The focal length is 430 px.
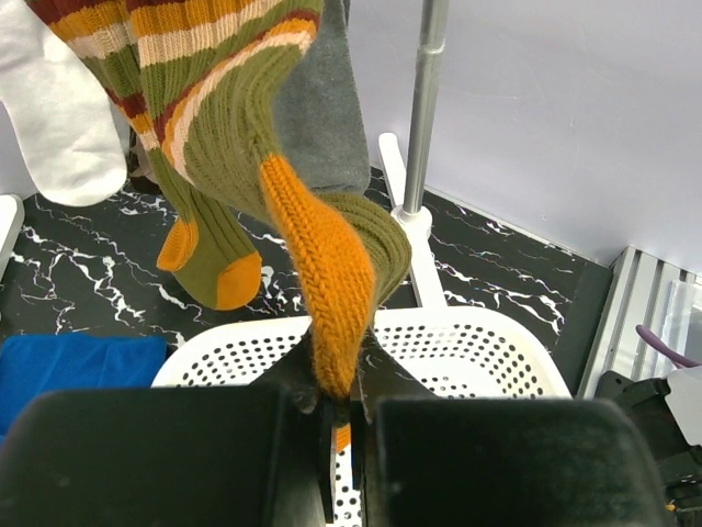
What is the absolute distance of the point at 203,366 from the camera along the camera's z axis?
396 mm

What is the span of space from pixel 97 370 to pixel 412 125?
419 mm

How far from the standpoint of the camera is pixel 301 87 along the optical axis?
0.960 ft

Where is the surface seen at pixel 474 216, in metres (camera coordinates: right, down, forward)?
(0.175, -0.073, 0.615)

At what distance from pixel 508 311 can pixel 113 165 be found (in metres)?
0.461

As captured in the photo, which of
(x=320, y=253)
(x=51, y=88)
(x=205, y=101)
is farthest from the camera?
(x=51, y=88)

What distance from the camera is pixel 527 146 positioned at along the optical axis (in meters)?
0.576

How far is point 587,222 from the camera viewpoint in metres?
0.605

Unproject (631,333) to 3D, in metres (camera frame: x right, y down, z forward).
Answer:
(0.337, 0.079, 0.511)

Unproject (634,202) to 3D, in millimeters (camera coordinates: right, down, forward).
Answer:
(366, -85, 550)

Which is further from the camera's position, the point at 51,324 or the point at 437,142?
the point at 437,142

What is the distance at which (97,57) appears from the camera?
0.602ft

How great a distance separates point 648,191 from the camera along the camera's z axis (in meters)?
0.530

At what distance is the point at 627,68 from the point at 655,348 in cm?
30.7

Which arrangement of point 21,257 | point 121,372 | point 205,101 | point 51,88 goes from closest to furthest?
point 205,101, point 51,88, point 121,372, point 21,257

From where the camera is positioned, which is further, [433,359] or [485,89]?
[485,89]

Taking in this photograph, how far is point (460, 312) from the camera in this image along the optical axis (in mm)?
417

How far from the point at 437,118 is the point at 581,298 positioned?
1.039 feet

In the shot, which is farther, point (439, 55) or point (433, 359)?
point (433, 359)

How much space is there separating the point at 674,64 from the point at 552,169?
0.570 feet

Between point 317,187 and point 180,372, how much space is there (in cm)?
20.2

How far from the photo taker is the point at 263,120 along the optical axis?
0.355ft

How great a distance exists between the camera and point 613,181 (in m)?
0.545
